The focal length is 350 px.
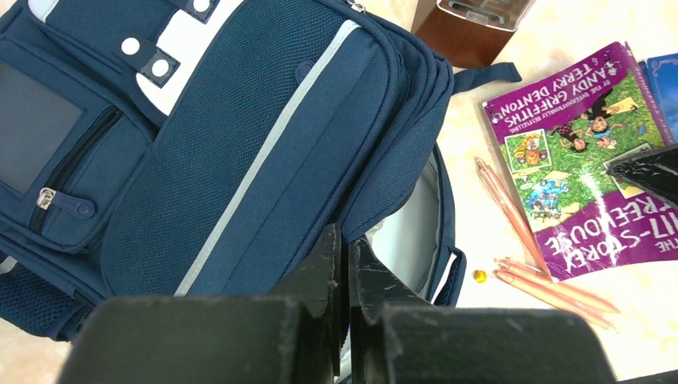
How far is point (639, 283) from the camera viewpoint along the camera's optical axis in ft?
1.24

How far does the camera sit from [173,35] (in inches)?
8.58

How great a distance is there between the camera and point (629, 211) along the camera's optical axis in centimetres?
31.9

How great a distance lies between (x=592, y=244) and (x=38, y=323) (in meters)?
0.48

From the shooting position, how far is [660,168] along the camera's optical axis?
28.5 cm

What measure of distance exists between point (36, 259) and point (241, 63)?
0.22 m

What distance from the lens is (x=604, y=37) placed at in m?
0.40

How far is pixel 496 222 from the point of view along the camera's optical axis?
36.8 cm

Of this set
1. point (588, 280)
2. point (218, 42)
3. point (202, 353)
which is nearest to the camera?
point (202, 353)

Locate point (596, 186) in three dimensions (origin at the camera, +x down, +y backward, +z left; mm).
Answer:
(-5, -330, -243)

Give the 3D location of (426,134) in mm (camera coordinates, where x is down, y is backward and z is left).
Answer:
(-24, -145, -34)

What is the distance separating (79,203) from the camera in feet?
0.82

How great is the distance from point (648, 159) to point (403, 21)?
0.27 meters

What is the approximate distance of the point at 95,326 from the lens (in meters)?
0.03

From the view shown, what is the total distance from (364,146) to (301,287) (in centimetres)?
8.5

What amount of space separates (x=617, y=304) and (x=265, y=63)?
0.43 metres

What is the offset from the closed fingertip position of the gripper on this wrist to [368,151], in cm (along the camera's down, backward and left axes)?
(-3.7, -0.4, -1.0)

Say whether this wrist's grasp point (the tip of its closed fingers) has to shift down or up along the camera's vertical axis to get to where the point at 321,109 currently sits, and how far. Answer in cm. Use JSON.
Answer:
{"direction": "up", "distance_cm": 5.9}

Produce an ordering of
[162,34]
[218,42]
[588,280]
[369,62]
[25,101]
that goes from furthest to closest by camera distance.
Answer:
[588,280], [25,101], [162,34], [218,42], [369,62]

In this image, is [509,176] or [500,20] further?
[509,176]

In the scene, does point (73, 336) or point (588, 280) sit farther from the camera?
point (588, 280)

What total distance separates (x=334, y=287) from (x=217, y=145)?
0.13 meters

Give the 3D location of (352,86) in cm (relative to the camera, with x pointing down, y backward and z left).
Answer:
(-4.9, -16.2, -0.4)

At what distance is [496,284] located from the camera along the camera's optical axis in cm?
36.3

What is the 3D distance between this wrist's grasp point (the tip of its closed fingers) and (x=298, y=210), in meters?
0.03

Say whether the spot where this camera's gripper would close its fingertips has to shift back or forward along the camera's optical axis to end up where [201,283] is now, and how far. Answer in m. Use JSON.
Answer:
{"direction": "forward", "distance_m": 0.033}
